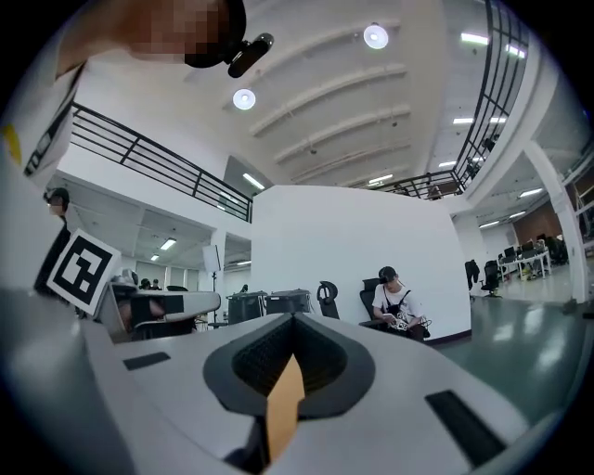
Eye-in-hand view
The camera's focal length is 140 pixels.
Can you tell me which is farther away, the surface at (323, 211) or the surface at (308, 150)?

the surface at (308, 150)

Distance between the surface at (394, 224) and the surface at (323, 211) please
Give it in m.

roughly 1.39 meters

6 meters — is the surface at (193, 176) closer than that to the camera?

yes

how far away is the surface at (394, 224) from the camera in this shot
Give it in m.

roughly 2.14 meters

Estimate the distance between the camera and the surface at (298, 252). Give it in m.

roughly 2.85 meters

